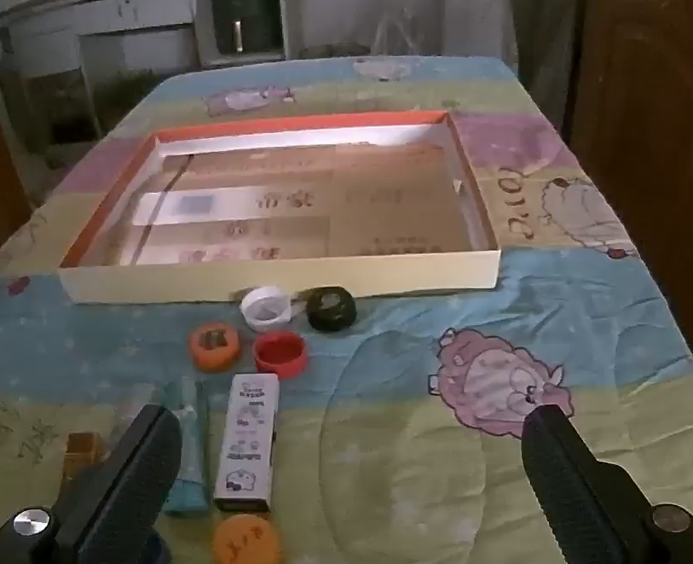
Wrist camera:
(1) How far from the surface at (352,20) is the surface at (101,392)?
[A] 429.4 centimetres [B] 856.0 centimetres [C] 108.1 centimetres [D] 215.4 centimetres
Solution: [D] 215.4 centimetres
(2) Of the surface at (571,508) and the surface at (327,129), which has the smaller depth?
[A] the surface at (571,508) [B] the surface at (327,129)
Solution: [A] the surface at (571,508)
(3) If you measured straight from the surface at (520,1) to the surface at (397,330) with a ruler, what would you get?
[A] 167.3 centimetres [B] 358.5 centimetres
Solution: [A] 167.3 centimetres
(4) Compute the norm of the vector from the surface at (327,129) to the surface at (103,323).
[A] 6.0 centimetres [B] 13.1 centimetres [C] 28.4 centimetres [D] 61.5 centimetres
Solution: [C] 28.4 centimetres
